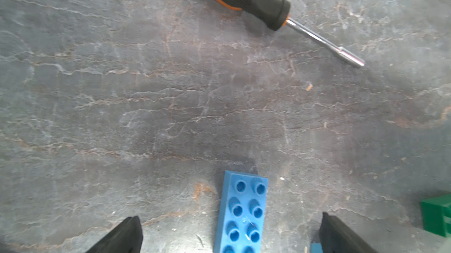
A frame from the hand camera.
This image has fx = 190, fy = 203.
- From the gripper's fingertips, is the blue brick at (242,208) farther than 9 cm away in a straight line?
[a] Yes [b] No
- [b] No
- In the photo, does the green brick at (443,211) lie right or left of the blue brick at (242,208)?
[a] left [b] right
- [b] right
